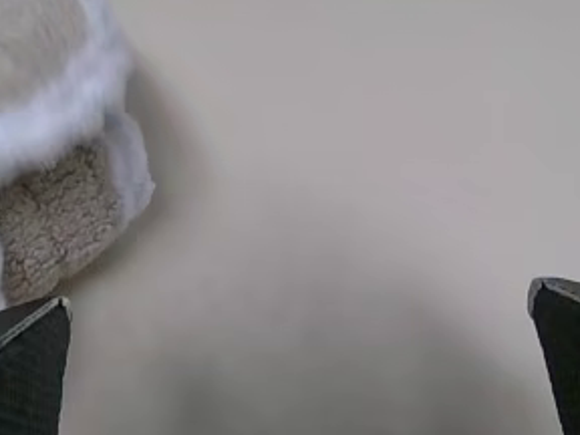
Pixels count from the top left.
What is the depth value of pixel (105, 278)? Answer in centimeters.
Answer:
About 15.6 cm
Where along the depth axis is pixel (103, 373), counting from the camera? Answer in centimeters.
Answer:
About 14.3 cm
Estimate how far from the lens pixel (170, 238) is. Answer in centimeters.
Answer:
About 16.8 cm
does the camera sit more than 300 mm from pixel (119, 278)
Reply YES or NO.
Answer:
NO
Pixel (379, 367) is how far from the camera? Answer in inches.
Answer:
About 6.3 in
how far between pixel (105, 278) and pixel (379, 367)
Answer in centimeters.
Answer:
About 5.8 cm
